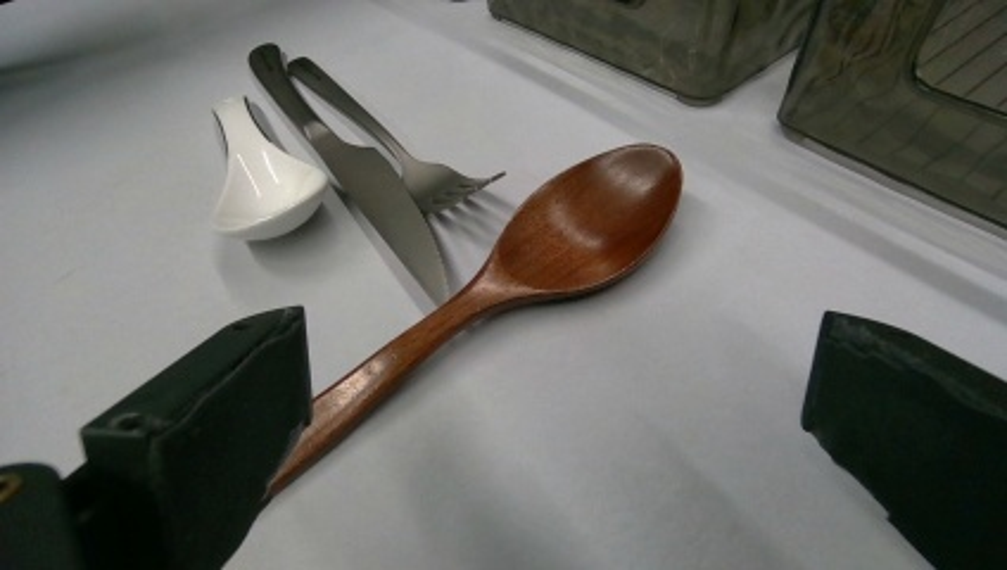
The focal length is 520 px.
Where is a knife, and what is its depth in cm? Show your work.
Pixel: (362, 169)
Opposite edges: (338, 184), (377, 152)
Size in the image = √((377 - 338)² + (184 - 152)²) = 50 px
Actual size ≈ 2.1 cm
Depth = focal length · actual size / size in the image = 520 · 2.1 / 50 = 21.8 cm
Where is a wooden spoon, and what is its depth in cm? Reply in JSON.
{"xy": [583, 231], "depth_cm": 15.6}
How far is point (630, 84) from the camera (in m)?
0.223
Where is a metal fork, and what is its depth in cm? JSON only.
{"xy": [438, 184], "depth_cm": 19.4}
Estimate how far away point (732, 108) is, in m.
0.204
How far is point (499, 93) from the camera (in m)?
0.233
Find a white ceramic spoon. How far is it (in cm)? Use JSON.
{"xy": [274, 184], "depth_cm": 18.9}
